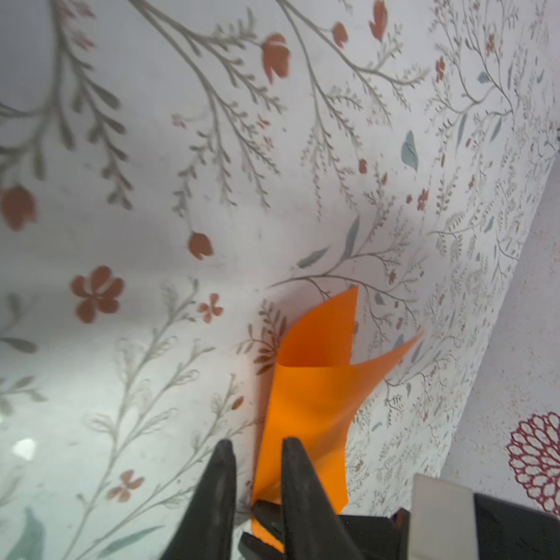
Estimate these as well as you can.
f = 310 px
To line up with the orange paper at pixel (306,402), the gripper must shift right.
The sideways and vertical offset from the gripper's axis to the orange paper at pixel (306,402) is 2.6 centimeters to the right and 4.7 centimeters down.
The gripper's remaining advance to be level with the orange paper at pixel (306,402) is 6.3 centimeters.
